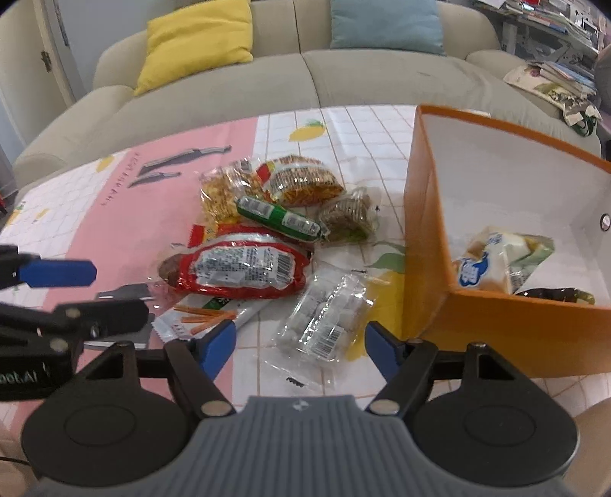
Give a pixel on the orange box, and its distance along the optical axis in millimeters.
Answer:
(508,329), 120 millimeters

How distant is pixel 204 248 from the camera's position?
24.8 centimetres

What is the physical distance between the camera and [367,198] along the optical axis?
0.270 metres

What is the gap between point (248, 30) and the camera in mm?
784

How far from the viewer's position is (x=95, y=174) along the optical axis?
46.8 cm

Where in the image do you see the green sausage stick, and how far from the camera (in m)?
(281, 218), 0.255 m

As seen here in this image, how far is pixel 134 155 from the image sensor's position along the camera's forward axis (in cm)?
48.4

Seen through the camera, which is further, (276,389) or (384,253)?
(384,253)

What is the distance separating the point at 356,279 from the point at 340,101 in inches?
18.00

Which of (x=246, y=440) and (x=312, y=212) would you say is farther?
(x=312, y=212)

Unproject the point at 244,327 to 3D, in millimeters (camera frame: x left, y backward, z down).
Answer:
(49, -237, 59)

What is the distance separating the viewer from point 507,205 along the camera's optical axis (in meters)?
0.278

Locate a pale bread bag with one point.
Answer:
(493, 260)

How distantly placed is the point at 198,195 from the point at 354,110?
33.5 cm

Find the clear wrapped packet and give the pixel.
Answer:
(325, 321)

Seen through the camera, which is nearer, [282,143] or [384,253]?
[384,253]

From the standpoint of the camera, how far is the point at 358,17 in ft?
2.511

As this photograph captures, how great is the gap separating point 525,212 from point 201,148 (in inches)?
19.90

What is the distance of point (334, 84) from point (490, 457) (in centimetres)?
73.1

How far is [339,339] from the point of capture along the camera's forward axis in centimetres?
20.7

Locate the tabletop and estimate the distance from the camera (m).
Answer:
(126, 229), 0.336 m

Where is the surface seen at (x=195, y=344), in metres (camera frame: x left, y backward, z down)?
(0.039, -0.096, 0.031)
